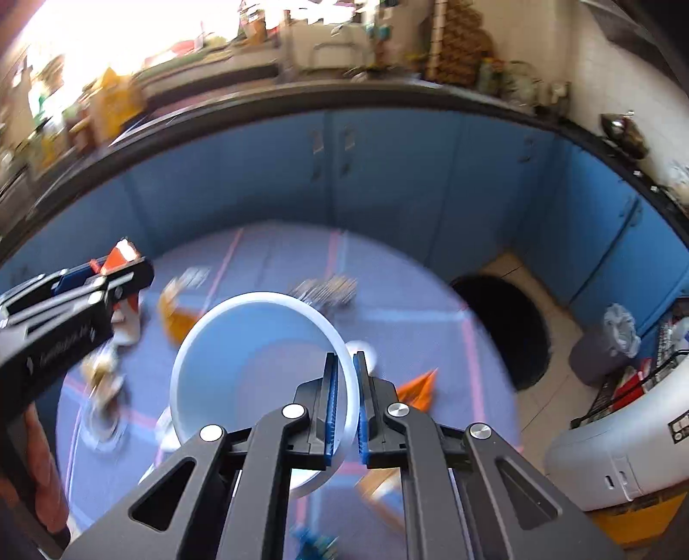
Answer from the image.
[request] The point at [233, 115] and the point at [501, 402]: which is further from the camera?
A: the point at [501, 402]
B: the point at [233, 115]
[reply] B
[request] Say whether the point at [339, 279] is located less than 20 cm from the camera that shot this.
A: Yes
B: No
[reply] B
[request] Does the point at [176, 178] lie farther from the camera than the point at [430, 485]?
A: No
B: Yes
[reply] B
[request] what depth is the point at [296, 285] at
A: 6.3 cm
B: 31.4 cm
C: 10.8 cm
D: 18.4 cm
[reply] B
